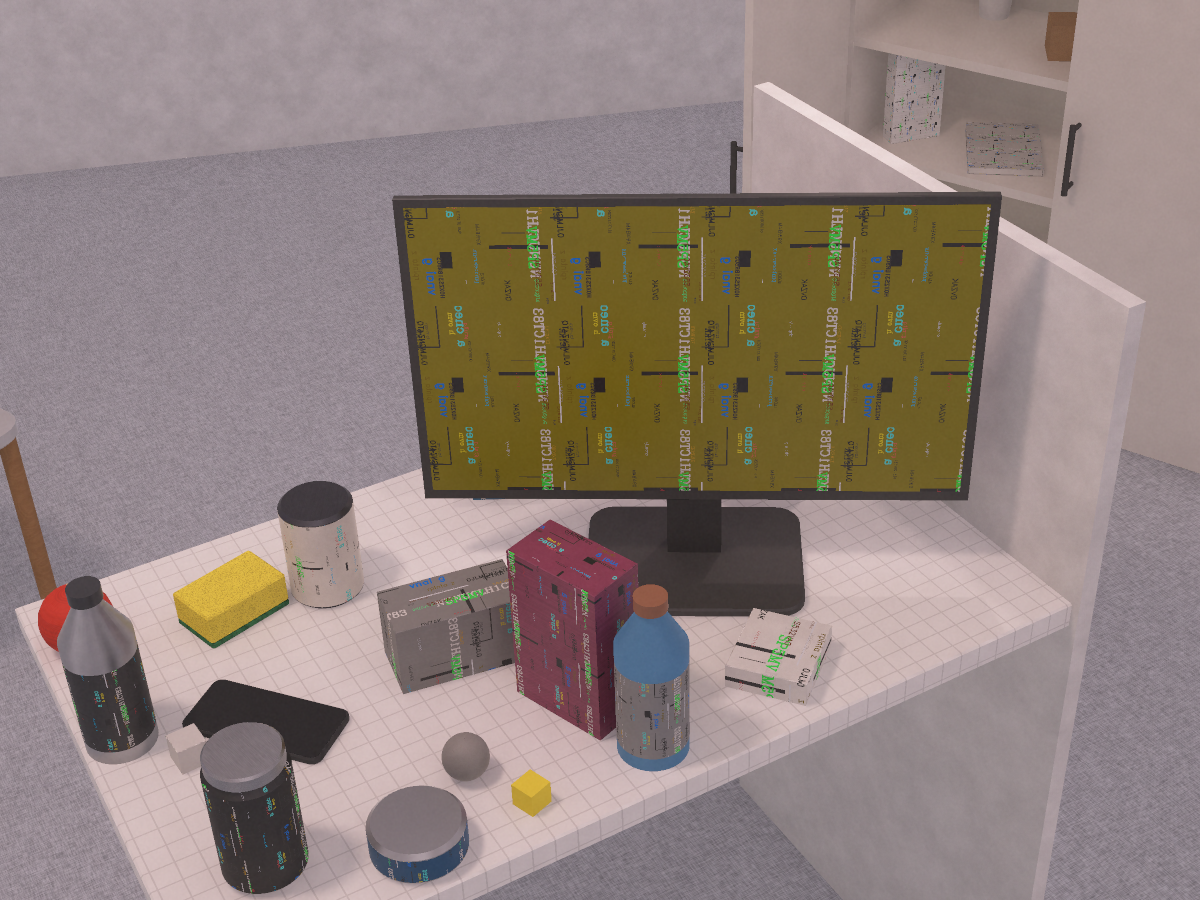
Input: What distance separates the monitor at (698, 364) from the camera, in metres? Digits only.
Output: 1.64
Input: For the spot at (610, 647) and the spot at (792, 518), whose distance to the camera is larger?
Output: spot at (792, 518)
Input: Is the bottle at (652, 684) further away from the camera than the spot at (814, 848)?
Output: no
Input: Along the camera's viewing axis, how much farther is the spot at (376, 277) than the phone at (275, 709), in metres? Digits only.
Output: 2.21
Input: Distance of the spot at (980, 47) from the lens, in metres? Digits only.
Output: 3.06
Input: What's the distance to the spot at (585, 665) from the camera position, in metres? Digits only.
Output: 1.53
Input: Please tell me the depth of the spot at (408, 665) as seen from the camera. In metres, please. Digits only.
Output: 1.62
